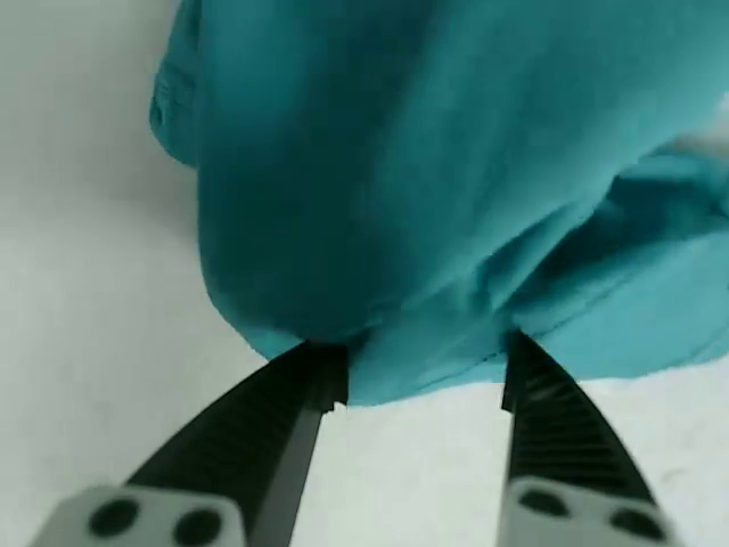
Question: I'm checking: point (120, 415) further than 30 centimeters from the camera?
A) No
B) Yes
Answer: A) No

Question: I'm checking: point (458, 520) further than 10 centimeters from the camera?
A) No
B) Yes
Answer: B) Yes

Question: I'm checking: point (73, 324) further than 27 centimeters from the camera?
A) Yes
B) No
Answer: B) No

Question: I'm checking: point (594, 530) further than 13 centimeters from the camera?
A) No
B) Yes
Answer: A) No

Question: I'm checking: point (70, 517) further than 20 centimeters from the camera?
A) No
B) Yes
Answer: A) No

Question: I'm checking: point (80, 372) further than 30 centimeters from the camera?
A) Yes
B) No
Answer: B) No

